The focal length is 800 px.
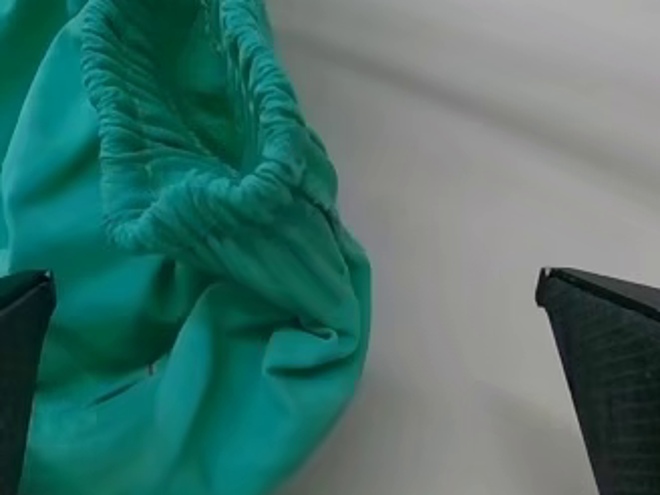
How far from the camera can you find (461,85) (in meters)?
0.19

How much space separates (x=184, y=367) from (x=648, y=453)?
5.2cm

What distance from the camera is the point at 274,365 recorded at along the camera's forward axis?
0.315ft

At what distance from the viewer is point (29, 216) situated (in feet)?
0.38

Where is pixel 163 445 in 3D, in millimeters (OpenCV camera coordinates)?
(-21, 25, 97)

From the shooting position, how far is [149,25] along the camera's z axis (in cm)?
12.0

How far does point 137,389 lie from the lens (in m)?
0.10

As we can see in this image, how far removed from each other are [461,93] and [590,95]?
1.15 inches

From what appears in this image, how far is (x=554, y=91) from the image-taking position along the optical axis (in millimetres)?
192

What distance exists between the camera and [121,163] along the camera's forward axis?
3.96 inches

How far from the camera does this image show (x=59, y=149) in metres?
0.12

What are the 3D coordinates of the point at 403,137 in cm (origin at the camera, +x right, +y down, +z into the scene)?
(1.6, -2.5, 18.2)

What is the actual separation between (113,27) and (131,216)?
3.7cm

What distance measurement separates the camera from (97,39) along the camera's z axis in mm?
113

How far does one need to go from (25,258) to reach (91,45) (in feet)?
0.11

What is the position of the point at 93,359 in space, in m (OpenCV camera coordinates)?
(-0.035, 0.017, 0.114)

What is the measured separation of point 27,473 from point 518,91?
141 mm
